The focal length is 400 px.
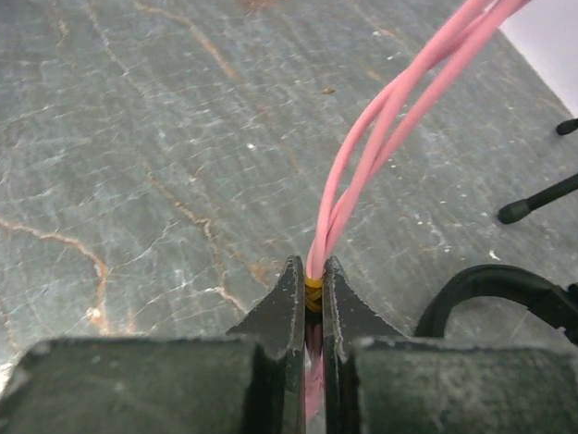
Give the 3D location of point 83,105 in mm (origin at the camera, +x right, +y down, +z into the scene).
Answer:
(-139, -75, 282)

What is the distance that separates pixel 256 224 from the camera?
0.274 metres

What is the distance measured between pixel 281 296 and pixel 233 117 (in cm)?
24.6

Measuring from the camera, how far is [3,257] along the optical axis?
212 mm

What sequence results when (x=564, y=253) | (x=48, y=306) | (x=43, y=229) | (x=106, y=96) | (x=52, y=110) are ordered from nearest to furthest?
(x=48, y=306)
(x=43, y=229)
(x=52, y=110)
(x=106, y=96)
(x=564, y=253)

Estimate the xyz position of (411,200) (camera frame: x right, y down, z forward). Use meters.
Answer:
(0.107, -0.015, 0.341)

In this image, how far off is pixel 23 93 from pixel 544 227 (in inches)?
18.01

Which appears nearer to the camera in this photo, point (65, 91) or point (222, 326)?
point (222, 326)

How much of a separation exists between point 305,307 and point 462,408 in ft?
0.219

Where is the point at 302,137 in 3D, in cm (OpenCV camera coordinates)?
(1.3, -6.7, 33.8)

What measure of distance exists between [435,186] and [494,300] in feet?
0.373

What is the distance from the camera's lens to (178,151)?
286 millimetres

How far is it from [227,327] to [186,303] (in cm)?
2.6

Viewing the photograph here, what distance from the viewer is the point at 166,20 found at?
36.4 centimetres

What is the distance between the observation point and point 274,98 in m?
0.354

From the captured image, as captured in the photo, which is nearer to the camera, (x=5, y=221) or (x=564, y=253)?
(x=5, y=221)

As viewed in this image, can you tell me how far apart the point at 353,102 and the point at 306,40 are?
95 mm

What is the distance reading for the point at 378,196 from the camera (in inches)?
12.97

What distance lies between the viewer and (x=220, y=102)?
32.9 centimetres

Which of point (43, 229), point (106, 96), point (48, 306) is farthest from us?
point (106, 96)

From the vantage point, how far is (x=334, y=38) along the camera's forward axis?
450 millimetres

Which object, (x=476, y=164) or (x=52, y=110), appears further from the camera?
(x=476, y=164)

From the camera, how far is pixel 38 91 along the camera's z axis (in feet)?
0.908
